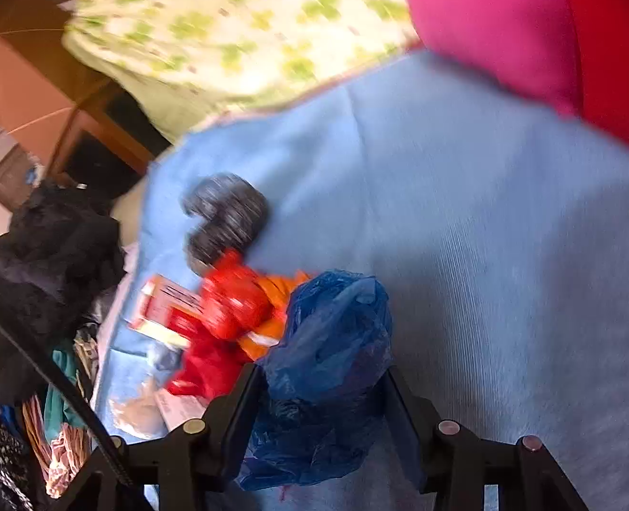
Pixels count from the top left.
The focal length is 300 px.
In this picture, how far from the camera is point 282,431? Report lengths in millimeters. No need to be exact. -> 87 millimetres
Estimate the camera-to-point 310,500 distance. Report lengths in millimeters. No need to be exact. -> 127 millimetres
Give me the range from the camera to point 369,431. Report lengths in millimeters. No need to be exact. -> 96 millimetres
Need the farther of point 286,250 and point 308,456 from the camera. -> point 286,250
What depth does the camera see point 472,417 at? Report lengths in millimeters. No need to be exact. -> 112 millimetres
